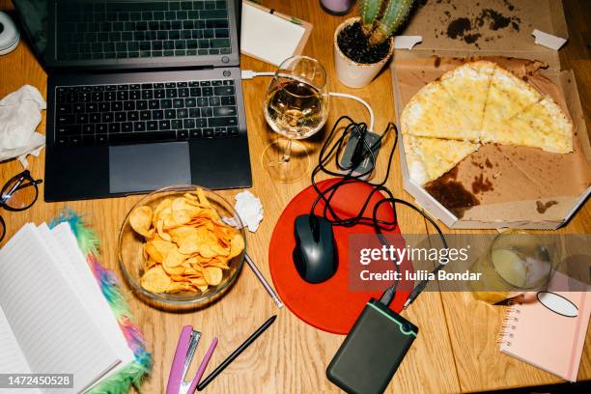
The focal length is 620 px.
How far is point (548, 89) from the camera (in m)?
1.011
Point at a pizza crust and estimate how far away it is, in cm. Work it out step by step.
Position in the image: (478, 119)
Edge pixels: (401, 128), (559, 107)
Size in pixels = sqrt((559 - 401)^2 + (128 - 107)^2) = 159 px
True size ≈ 25.6 cm
Distance from the camera = focal length * true size / size in pixels = 620 * 25.6 / 159 = 99.8 cm
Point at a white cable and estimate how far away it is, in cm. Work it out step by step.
Position in the image: (334, 94)
Edge pixels: (242, 70), (373, 111)
Size in pixels = sqrt((373 - 242)^2 + (111 - 70)^2) = 137 px
True size ≈ 21.1 cm
Distance from the camera = focal length * true size / size in pixels = 620 * 21.1 / 137 = 95.5 cm
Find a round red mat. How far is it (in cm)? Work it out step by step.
Position in the image: (334, 291)
Edge pixels: (321, 327), (334, 179)
Size in pixels = sqrt((334 - 321)^2 + (327 - 179)^2) = 149 px
True size ≈ 20.7 cm
Distance from the camera = focal length * true size / size in pixels = 620 * 20.7 / 149 = 86.1 cm
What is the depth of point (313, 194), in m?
0.908
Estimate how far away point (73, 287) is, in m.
0.800
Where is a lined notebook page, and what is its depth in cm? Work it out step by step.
Position in the image: (91, 292)
Edge pixels: (56, 226), (127, 361)
Size in pixels = sqrt((127 - 56)^2 + (361 - 226)^2) = 153 px
True size ≈ 20.1 cm
Distance from the camera = focal length * true size / size in pixels = 620 * 20.1 / 153 = 81.5 cm
